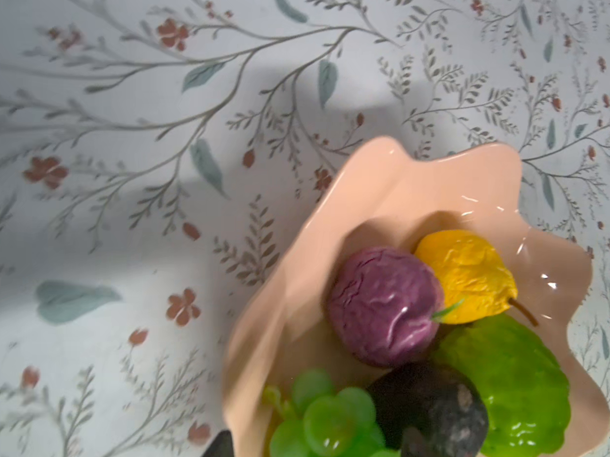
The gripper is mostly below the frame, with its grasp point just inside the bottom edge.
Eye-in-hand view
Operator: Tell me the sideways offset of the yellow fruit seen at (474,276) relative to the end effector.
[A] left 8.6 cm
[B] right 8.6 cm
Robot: B
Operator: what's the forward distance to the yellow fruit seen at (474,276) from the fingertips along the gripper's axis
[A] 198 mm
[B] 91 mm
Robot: B
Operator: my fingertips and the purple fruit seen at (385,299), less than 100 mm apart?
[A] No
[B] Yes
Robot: B
